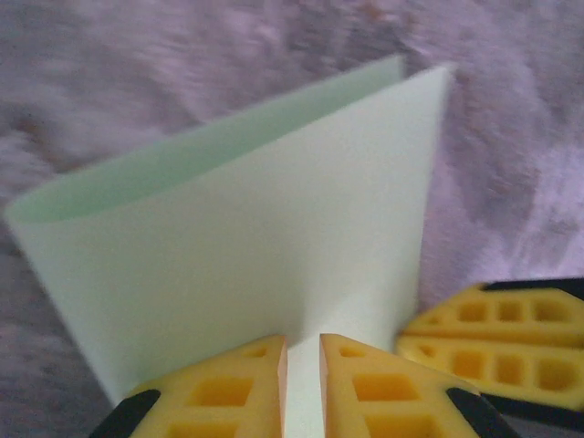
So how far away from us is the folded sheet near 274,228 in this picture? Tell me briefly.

About 0.078m.

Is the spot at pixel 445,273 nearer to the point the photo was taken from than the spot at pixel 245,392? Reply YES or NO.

NO.

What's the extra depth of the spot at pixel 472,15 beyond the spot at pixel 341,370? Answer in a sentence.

The gap is 0.044m.

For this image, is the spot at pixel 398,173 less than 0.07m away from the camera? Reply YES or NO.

NO.

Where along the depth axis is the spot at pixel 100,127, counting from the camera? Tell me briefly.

0.056m from the camera.

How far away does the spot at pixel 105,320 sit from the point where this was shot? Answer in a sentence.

The spot at pixel 105,320 sits about 0.062m away.

